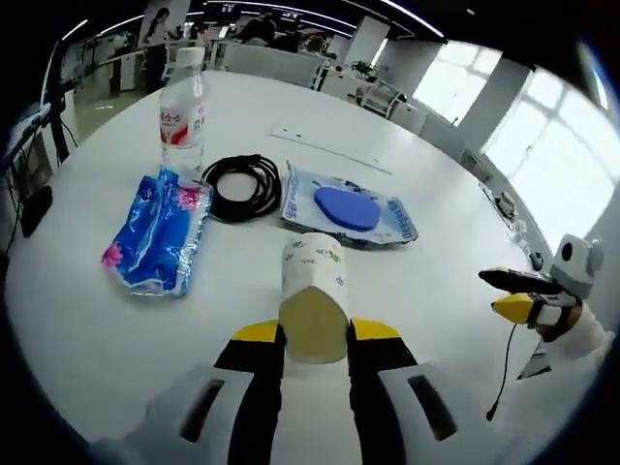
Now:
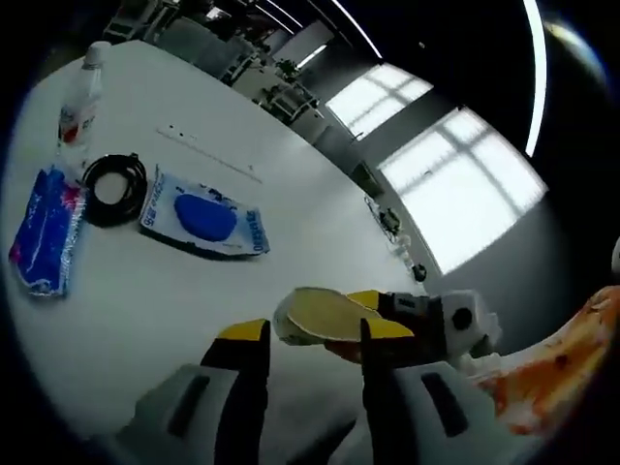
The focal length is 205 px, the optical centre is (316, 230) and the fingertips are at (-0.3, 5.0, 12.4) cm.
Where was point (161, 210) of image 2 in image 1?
[301, 204]
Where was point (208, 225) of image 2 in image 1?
[354, 215]
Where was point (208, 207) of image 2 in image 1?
[350, 199]
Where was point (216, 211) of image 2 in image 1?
[358, 202]
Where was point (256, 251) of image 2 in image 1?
[405, 239]
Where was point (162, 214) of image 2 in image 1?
[303, 207]
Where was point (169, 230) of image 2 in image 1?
[314, 222]
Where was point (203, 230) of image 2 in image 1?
[350, 220]
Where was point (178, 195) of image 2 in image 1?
[316, 188]
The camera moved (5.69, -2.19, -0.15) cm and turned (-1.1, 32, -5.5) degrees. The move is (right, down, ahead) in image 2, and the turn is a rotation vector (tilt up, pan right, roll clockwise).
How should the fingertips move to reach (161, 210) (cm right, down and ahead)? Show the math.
In image 1: (301, 204)
Lens distortion: too large to triangulate
Depth ≈ 22.2 cm
Right of the camera ≈ -21.3 cm
Down from the camera ≈ -2.8 cm
From the fingertips = (right, down, depth) - fingertips = (-21.3, -2.8, 22.2) - (-0.3, 5.0, 12.4) = (-21.0, -7.8, 9.8) cm
Between the fingers? no
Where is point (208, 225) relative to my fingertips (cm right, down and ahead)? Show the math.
In image 1: (354, 215)
Lens distortion: too large to triangulate
Depth ≈ 27.7 cm
Right of the camera ≈ -16.1 cm
Down from the camera ≈ -0.8 cm
From the fingertips = (right, down, depth) - fingertips = (-16.1, -0.8, 27.7) - (-0.3, 5.0, 12.4) = (-15.8, -5.8, 15.3) cm
Between the fingers? no
